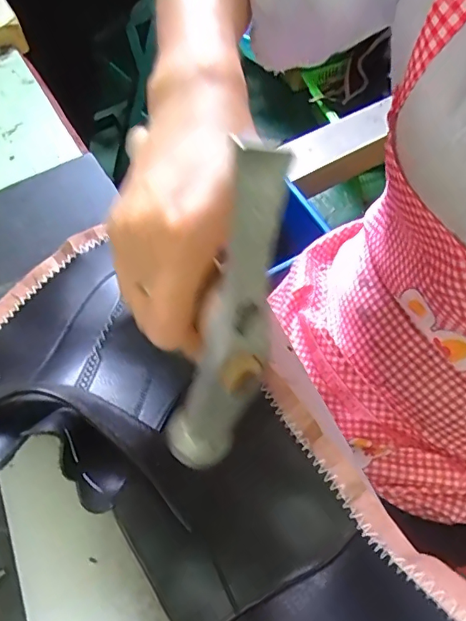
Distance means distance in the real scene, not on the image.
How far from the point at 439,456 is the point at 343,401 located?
0.290 ft

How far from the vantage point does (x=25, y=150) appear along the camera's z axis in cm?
51.5

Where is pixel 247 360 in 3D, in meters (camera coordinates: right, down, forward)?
(0.005, 0.019, 0.181)

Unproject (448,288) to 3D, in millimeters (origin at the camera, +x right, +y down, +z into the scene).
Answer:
(120, -12, 270)

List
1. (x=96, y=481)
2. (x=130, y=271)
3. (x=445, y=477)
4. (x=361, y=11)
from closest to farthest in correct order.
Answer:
1. (x=130, y=271)
2. (x=96, y=481)
3. (x=361, y=11)
4. (x=445, y=477)

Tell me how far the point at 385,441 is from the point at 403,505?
2.09 inches

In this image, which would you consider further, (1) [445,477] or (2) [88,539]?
(1) [445,477]

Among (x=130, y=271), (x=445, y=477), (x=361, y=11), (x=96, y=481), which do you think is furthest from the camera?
(x=445, y=477)

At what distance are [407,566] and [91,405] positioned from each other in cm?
18.0

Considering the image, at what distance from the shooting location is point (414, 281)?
313mm

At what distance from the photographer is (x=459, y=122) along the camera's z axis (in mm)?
229

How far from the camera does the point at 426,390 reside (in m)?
0.375

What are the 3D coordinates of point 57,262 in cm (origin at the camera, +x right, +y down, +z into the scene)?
(-14.2, -3.9, 39.2)

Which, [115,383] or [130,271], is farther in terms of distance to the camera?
[115,383]

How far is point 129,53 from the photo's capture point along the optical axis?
46.10 inches

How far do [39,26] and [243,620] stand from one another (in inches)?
41.87

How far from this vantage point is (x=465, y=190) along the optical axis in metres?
0.236

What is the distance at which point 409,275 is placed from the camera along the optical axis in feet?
1.053

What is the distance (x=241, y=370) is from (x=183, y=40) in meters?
0.202

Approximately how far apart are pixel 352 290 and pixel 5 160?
370mm

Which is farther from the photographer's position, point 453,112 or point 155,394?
point 155,394

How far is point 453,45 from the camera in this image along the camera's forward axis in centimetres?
23.0

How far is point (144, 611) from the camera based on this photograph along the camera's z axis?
0.831 ft
